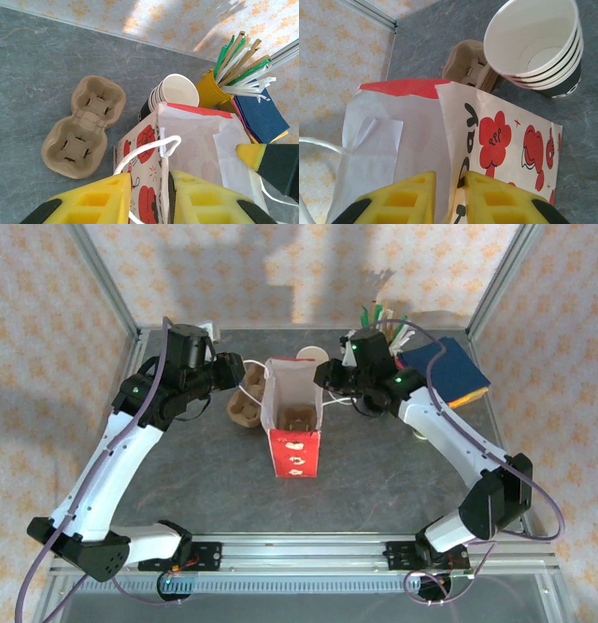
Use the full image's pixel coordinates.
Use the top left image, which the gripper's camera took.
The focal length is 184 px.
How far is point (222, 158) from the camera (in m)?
0.264
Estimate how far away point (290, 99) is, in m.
0.720
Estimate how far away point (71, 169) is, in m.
0.323
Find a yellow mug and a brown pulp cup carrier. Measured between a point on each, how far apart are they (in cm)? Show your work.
Yellow mug: pixel (211, 89), depth ≈ 52.1 cm
Brown pulp cup carrier: pixel (84, 126), depth ≈ 35.9 cm
Difference in the image plane ≈ 31.7 cm
Depth difference = 52.1 - 35.9 = 16.2 cm
Distance = √(difference in the image plane² + depth difference²) = √(31.7² + 16.2²) = 35.6 cm
